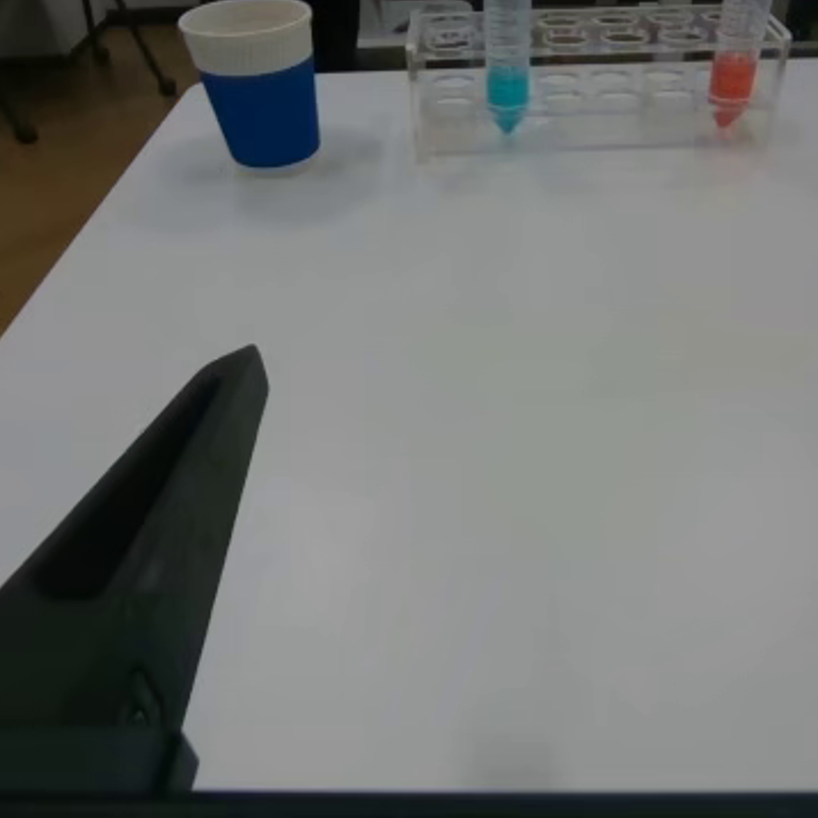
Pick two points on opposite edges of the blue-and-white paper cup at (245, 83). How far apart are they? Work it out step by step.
Real span ≈ 6.3 cm
Edge pixels: (204, 86), (311, 79)
Apparent span = √((311 - 204)² + (86 - 79)²) = 107 px
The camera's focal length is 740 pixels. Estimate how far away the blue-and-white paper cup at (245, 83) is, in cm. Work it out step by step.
Depth = focal length × real span / apparent span = 740 × 6.3 / 107 = 43.6 cm
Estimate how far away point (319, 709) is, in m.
0.228
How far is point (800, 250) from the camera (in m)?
0.406
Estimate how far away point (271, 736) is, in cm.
22.3
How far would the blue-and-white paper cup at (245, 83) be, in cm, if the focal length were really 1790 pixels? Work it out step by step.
Depth = focal length × real span / apparent span = 1790 × 6.3 / 107 = 105.4 cm
